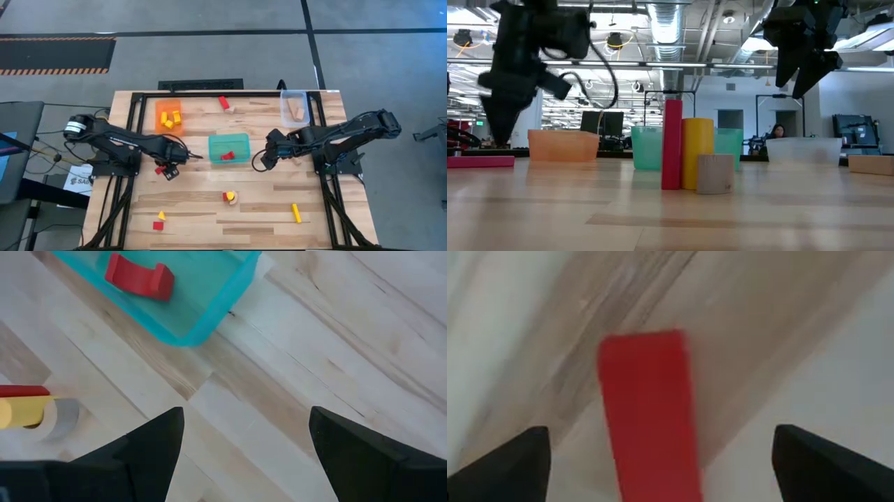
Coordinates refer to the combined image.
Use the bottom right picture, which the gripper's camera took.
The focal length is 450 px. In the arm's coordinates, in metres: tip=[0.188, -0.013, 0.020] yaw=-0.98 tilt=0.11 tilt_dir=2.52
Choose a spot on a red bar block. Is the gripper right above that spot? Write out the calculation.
Red bar block: at (649, 445)
Where the gripper would land: (663, 408)
Offset right in the image: about -0.004 m
Offset up in the image: about -0.013 m
Image right, in the arm's axes = (cos(yaw), sin(yaw)) = (cos(-0.98), sin(-0.98)) = (0.557, -0.830)
Image up, in the arm's axes = (-sin(yaw), cos(yaw)) = (0.830, 0.557)
Move = offset right * image right + offset up * image up = -0.004 * (0.557, -0.830) + (-0.013) * (0.830, 0.557) = (-0.013, -0.004) m
New position = tip + move = (0.188, -0.013) + (-0.013, -0.004) = (0.175, -0.017) m
Length of the move = sqrt((-0.013)^2 + (-0.004)^2) = 0.014 m
Lined up (within 0.02 m)? 0.014 < 0.02, so yes
